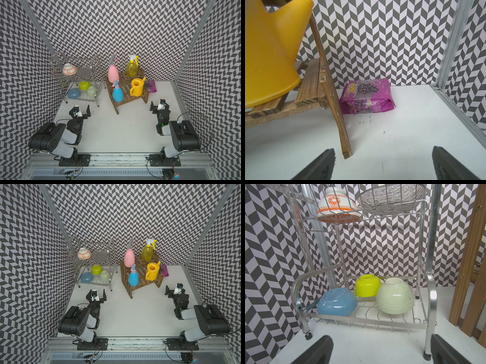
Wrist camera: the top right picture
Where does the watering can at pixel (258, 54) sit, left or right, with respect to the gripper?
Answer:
Left
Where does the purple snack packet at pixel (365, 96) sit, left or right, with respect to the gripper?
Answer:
Left
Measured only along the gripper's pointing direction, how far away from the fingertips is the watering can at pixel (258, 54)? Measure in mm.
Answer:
Roughly 44 millimeters
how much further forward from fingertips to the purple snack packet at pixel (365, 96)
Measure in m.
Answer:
Roughly 0.210 meters
